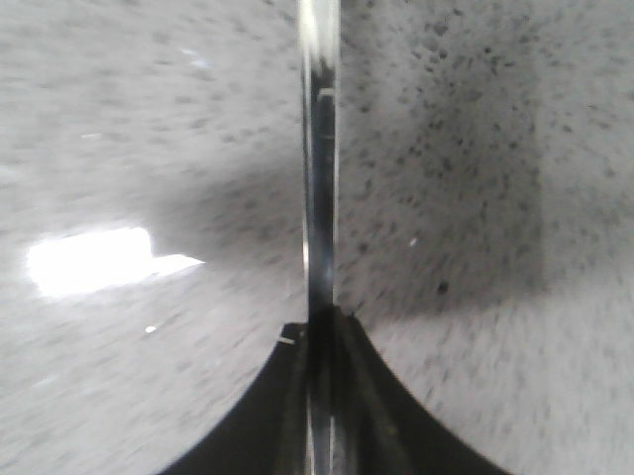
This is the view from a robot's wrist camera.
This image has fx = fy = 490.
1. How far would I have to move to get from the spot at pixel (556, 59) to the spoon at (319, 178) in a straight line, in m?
0.070
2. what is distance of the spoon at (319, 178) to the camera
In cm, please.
12.6
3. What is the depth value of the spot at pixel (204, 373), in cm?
15.2
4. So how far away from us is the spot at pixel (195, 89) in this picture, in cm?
12.7
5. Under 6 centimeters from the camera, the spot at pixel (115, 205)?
no
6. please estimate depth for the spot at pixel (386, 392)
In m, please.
0.082
